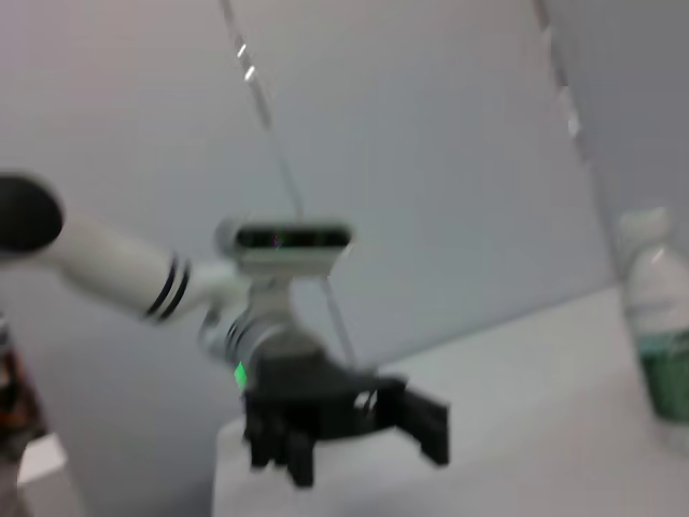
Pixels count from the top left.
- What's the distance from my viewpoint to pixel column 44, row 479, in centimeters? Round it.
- Estimated at 151 cm.
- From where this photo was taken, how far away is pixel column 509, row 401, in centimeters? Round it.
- It's about 65 cm away.
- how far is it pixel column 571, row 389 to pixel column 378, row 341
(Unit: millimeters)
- My estimate is 314 mm.
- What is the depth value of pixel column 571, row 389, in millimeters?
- I'd estimate 633 mm.
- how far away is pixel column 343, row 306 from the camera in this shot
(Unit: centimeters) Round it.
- I'd estimate 88 cm.
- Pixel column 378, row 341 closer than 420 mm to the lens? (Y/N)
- N.
